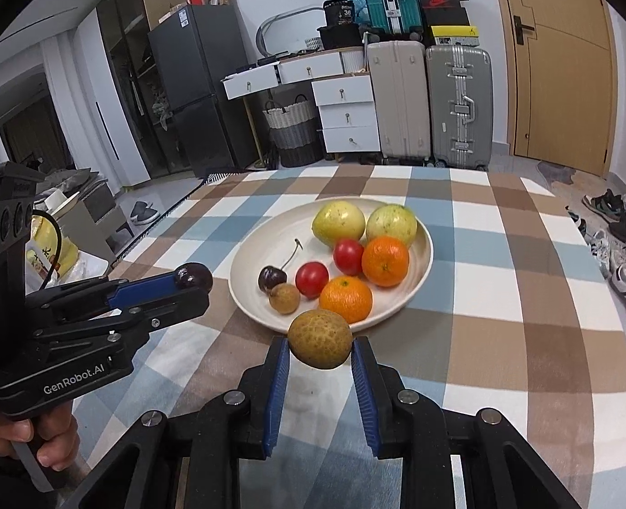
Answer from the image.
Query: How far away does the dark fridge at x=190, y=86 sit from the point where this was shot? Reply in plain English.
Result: The camera sees the dark fridge at x=190, y=86 at a depth of 177.0 centimeters.
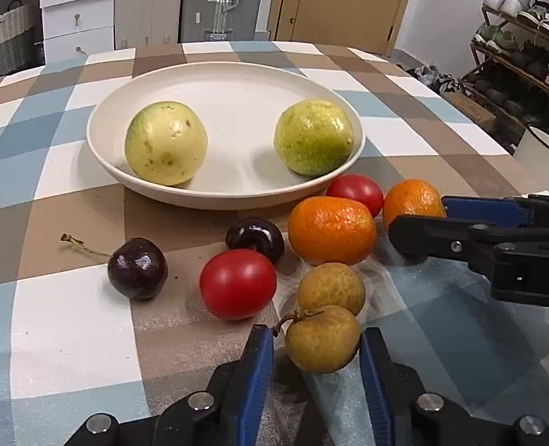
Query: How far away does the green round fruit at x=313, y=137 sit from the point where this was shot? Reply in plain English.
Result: The camera sees the green round fruit at x=313, y=137 at a depth of 22.1 centimeters.
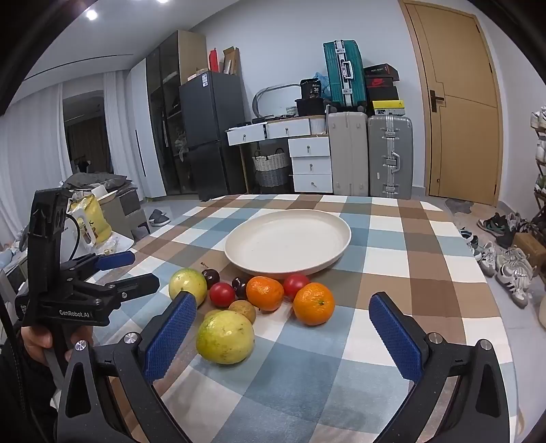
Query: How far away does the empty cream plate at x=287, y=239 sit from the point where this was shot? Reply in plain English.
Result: The camera sees the empty cream plate at x=287, y=239 at a depth of 38.4 centimeters.
